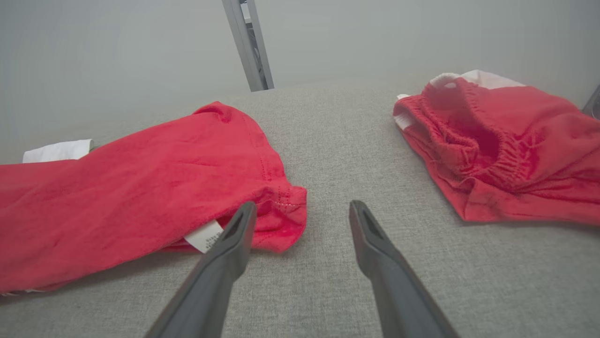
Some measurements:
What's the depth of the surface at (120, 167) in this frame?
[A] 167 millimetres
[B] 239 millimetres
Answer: A
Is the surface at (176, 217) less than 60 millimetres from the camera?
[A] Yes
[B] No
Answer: B
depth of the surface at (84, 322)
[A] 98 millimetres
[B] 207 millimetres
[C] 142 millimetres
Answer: C
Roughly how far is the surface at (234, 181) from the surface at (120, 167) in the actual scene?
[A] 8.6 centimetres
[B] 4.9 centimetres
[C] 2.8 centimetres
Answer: A
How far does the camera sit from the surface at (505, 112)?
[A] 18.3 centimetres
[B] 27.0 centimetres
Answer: A
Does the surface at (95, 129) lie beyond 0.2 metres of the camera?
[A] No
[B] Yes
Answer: B
